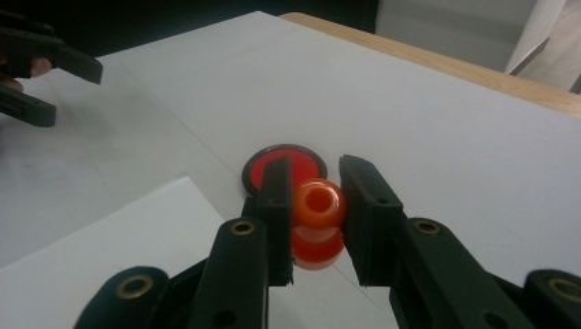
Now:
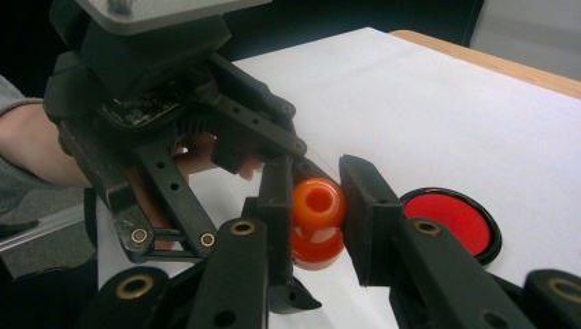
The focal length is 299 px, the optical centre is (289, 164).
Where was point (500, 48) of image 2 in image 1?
[401, 28]
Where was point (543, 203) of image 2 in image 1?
[371, 148]
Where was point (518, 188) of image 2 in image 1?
[356, 138]
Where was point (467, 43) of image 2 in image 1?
[373, 24]
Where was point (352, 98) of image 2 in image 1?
[232, 77]
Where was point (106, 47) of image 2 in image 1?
out of view
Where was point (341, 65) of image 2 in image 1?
[227, 47]
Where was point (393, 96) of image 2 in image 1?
[269, 73]
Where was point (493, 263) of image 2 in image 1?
hidden
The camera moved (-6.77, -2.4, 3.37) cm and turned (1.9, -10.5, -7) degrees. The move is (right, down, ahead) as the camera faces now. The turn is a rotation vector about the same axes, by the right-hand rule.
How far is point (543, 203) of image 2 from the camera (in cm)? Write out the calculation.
Match in image 1: (371, 148)
Lens distortion: small
With the camera's turn undone = (371, 148) rotated by (-1.9, 10.5, 7) degrees = (434, 171)
Parallax in x = 434 − 543 = -109 px
Pixels from centre = 434 − 289 = 145 px
Depth = (focal length × move right − pixels from centre × move ahead) ÷ parallax = (299 × (-6.77) − 145 × 3.37) ÷ (-109) = (-2024.23 − 488.65) ÷ (-109) = -2512.88 ÷ (-109) = 23.1 cm
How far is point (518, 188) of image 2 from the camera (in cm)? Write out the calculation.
Match in image 1: (356, 138)
Lens distortion: small
With the camera's turn undone = (356, 138) rotated by (-1.9, 10.5, 7) degrees = (419, 159)
Parallax in x = 419 − 518 = -99 px
Pixels from centre = 419 − 289 = 130 px
Depth = (focal length × move right − pixels from centre × move ahead) ÷ parallax = (299 × (-6.77) − 130 × 3.37) ÷ (-99) = (-2024.23 − 438.1) ÷ (-99) = -2462.33 ÷ (-99) = 24.9 cm
